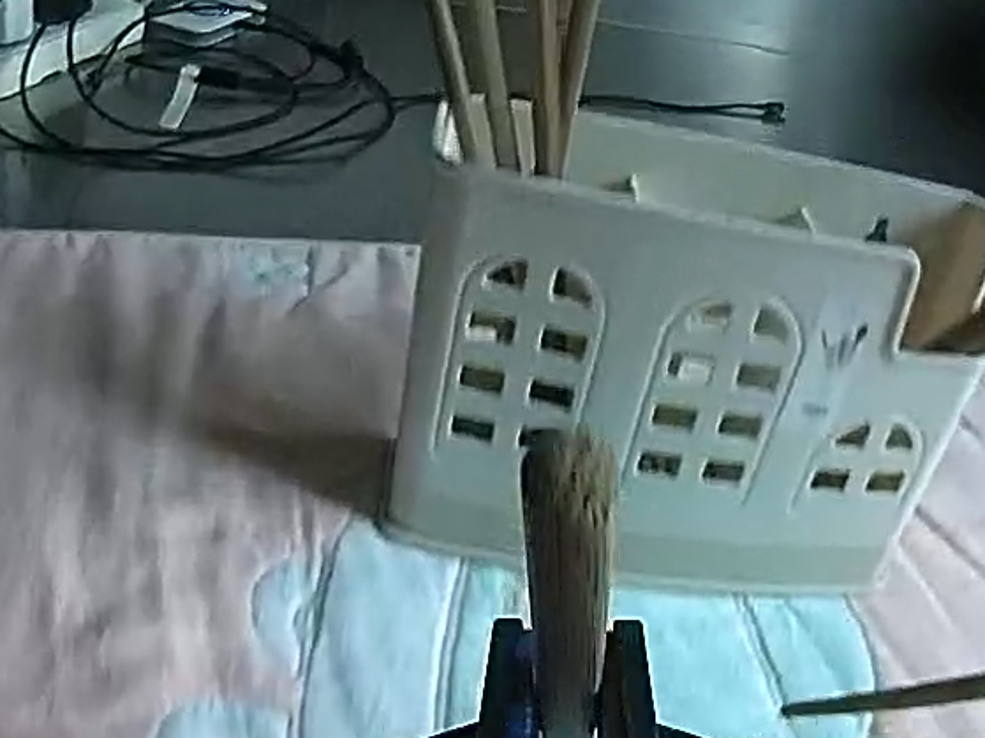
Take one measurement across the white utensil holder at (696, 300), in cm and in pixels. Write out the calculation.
Actual size ≈ 15.7 cm
Opposite edges: (664, 585), (726, 140)
Apparent size = √((726 - 664)² + (585 - 140)²) = 449 px
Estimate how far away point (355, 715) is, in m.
0.309
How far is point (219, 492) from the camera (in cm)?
37.2
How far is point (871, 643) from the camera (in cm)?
37.9
